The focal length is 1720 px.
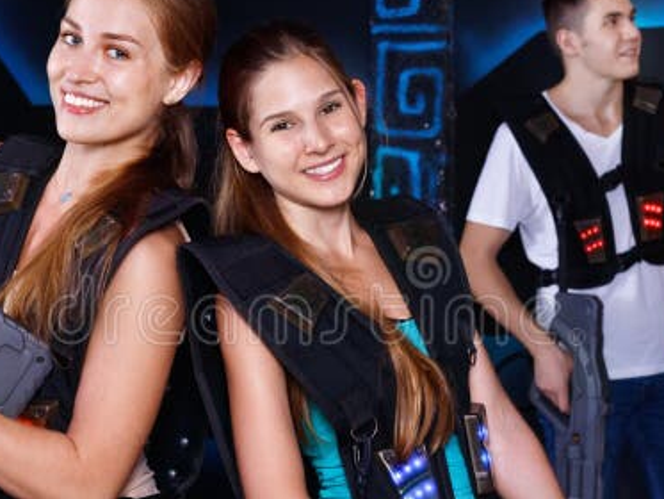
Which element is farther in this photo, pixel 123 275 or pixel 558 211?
pixel 558 211

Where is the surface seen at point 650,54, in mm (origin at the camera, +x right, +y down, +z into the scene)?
(839, -513, 4562)

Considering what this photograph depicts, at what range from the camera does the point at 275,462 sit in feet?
7.06

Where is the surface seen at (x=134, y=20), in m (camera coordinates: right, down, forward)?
(-0.27, -0.31, 2.35)

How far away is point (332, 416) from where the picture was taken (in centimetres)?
217

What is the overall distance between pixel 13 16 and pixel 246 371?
284 cm

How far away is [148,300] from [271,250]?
0.17 m

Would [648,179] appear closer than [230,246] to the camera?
No

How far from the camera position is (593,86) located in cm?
435

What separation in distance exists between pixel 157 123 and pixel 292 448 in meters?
0.53

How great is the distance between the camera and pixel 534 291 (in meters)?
4.56

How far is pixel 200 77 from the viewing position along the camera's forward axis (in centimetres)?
244

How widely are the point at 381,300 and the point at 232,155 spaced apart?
28 centimetres

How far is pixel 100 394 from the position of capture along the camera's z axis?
7.17ft

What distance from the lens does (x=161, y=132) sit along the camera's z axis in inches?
95.7

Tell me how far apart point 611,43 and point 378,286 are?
2.12 metres

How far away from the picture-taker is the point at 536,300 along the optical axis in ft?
14.4

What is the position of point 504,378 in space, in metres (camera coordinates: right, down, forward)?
(0.47, 0.35, 4.66)

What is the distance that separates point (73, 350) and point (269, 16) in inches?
101

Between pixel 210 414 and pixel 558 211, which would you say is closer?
pixel 210 414

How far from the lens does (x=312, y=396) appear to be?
7.09 ft
